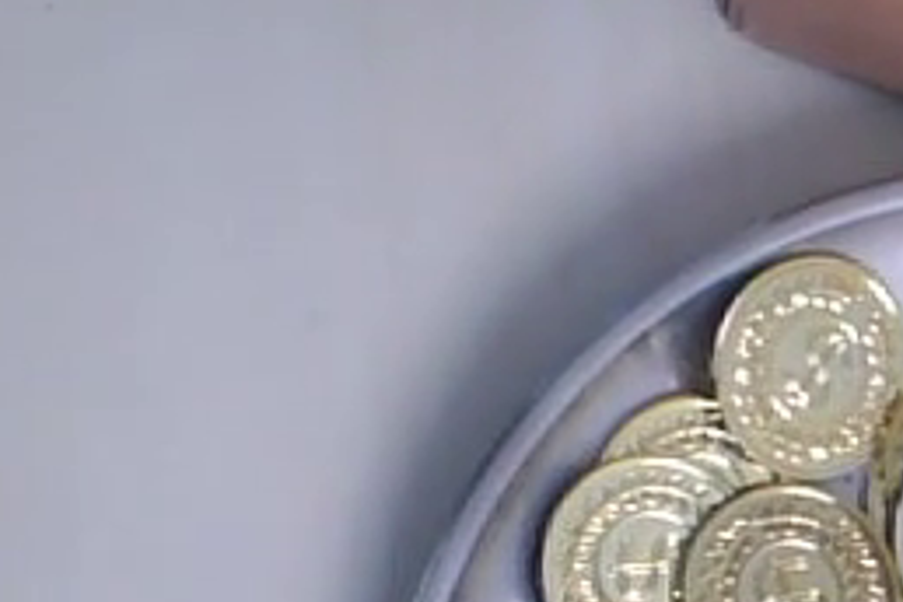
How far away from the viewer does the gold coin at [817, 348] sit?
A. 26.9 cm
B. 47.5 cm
A
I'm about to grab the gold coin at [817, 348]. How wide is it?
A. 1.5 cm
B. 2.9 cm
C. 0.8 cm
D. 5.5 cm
B
